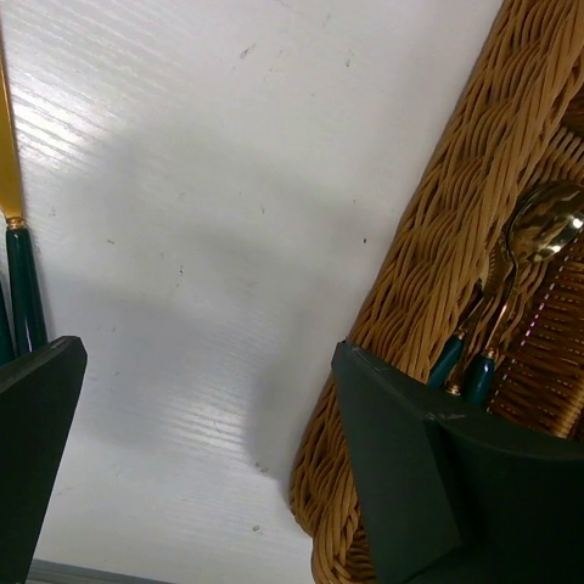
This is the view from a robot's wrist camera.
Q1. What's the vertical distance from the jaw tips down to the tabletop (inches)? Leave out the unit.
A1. 3.2

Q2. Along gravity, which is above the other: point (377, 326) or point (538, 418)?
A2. point (538, 418)

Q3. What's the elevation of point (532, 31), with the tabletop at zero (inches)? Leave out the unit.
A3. 1.3

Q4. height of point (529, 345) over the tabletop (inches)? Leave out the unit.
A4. 0.7

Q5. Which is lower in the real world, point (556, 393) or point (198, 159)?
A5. point (198, 159)

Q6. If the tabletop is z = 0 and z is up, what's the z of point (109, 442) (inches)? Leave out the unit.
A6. 0.0

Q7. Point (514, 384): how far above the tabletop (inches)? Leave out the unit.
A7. 0.8

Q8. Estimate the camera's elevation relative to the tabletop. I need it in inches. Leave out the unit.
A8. 8.7

